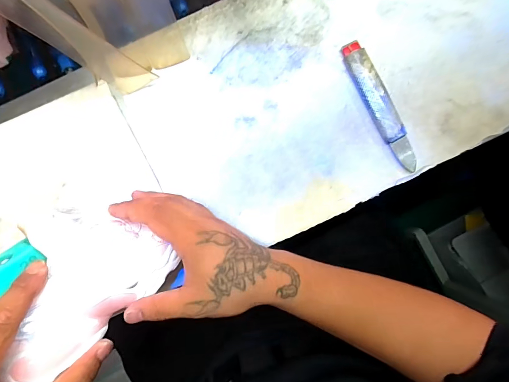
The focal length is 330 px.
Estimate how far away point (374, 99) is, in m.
0.378
